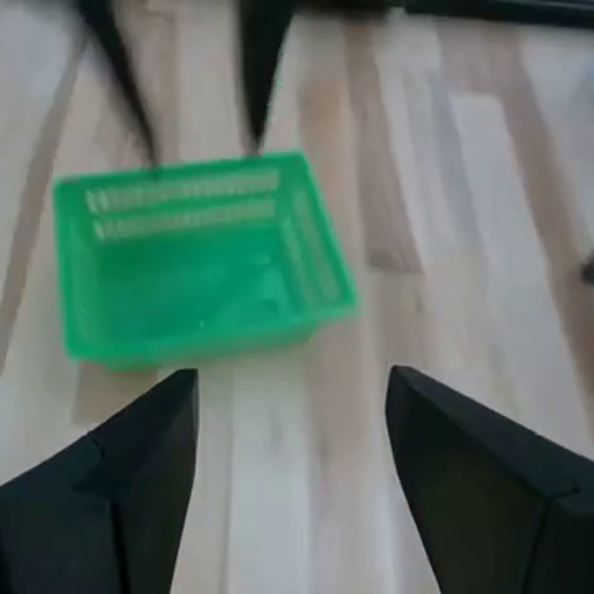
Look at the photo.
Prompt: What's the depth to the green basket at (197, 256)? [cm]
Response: About 36.0 centimetres.

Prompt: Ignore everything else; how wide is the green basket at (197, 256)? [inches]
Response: About 6.1 inches.

